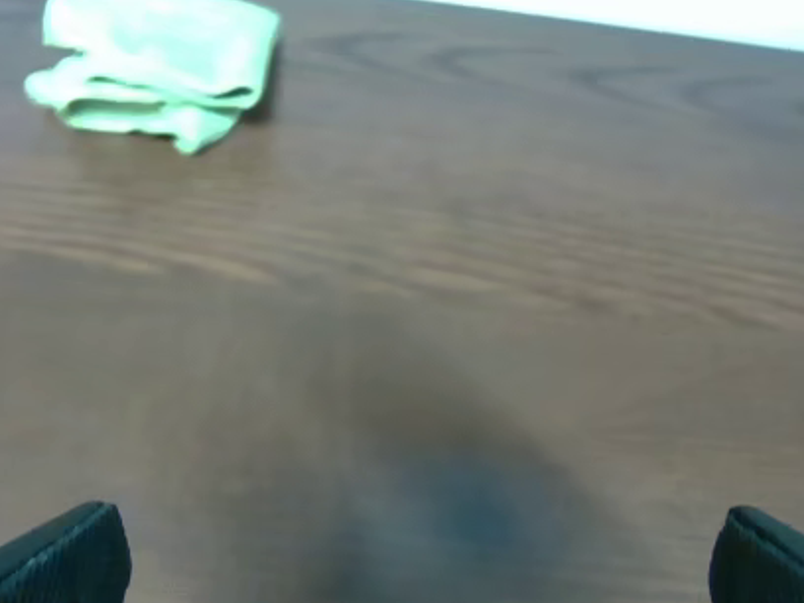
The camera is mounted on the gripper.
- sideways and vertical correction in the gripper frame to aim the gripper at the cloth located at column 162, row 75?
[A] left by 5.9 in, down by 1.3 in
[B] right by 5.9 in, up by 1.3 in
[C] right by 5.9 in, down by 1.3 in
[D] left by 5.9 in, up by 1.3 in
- D
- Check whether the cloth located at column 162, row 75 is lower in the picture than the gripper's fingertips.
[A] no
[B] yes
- A
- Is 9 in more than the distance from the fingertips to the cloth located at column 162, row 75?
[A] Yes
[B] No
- B
